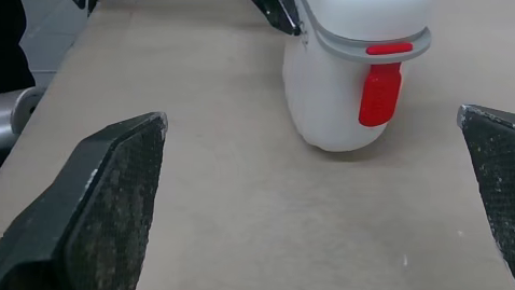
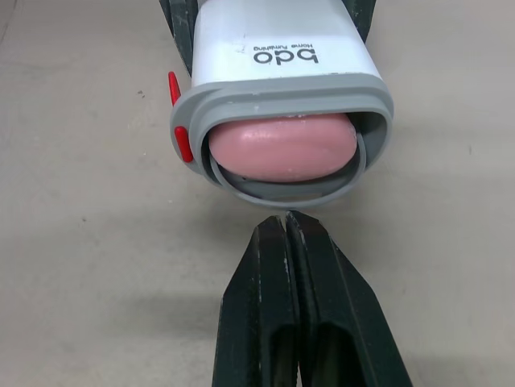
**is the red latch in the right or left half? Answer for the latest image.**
left

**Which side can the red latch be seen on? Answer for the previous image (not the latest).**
right

